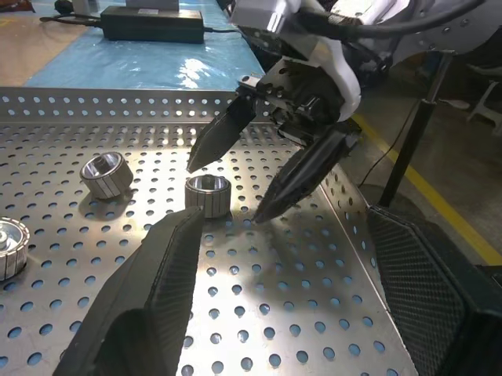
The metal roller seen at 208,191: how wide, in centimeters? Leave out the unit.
3.4
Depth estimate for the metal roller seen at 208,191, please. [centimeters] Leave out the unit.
22.1
